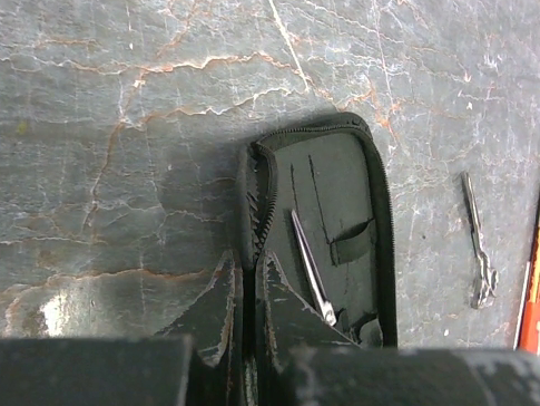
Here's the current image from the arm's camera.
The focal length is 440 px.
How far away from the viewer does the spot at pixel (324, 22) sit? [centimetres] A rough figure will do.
Roughly 25 cm.
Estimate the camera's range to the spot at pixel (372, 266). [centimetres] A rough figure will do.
The camera is 29 cm from the spot at pixel (372, 266).
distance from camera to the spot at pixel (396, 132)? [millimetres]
310 mm from the camera.
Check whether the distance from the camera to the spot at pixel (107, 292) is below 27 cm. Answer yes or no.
Yes.
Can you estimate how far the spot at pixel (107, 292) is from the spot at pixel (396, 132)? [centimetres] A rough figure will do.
22 cm or so.
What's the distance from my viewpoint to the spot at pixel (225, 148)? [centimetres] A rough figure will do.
Close to 21 cm.
